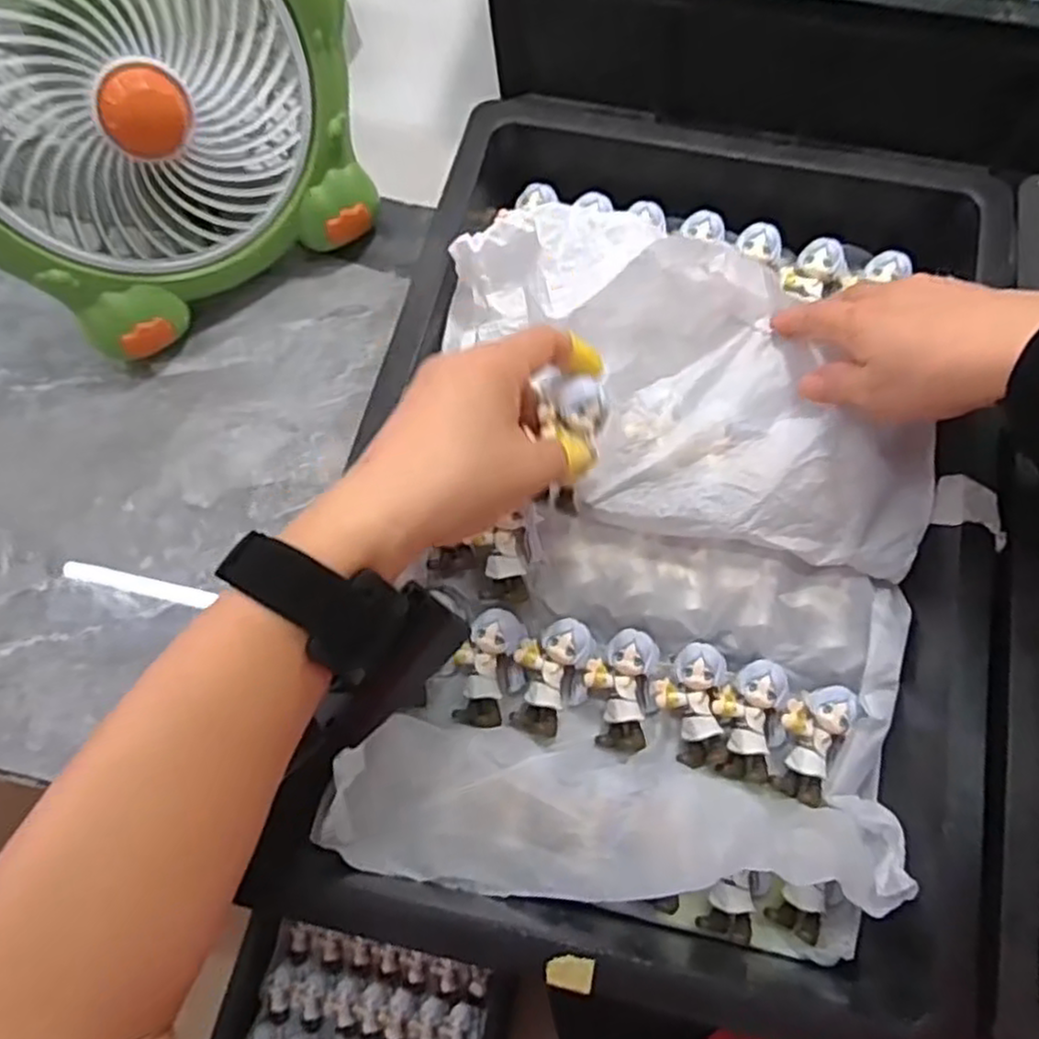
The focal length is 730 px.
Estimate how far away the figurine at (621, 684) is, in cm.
39.4
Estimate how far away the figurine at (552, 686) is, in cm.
39.7
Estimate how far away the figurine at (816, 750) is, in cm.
38.6
